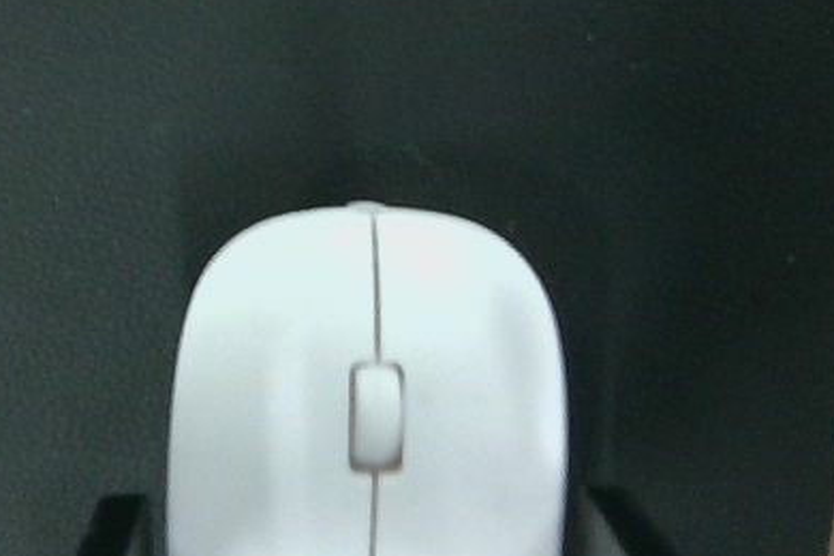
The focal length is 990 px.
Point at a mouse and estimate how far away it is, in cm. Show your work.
Pixel: (371, 422)
Edge pixels: (170, 446), (565, 446)
Size in the image = 565 - 170 = 395 px
Physical size: about 5.5 cm
Depth = focal length * physical size / size in the image = 990 * 5.5 / 395 = 13.8 cm
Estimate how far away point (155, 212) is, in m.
0.166
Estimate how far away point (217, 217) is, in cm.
16.6
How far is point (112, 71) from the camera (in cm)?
16.3
